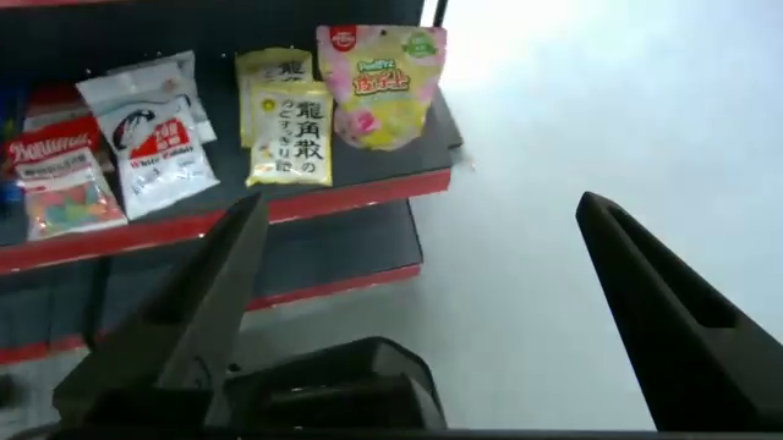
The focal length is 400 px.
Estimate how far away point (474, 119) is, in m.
1.38
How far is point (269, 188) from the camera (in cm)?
62.4
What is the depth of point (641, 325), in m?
0.10
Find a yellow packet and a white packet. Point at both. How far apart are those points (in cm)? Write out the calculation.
Yellow packet: pixel (289, 104), depth: about 67.3 cm
White packet: pixel (184, 60), depth: about 66.7 cm
Gap across the image: about 19.1 cm
Depth gap = 67.3 - 66.7 = 0.6 cm
Straight-line distance = sqrt(gap across the image^2 + depth gap^2) = sqrt(19.1^2 + 0.6^2) = 19.1 cm
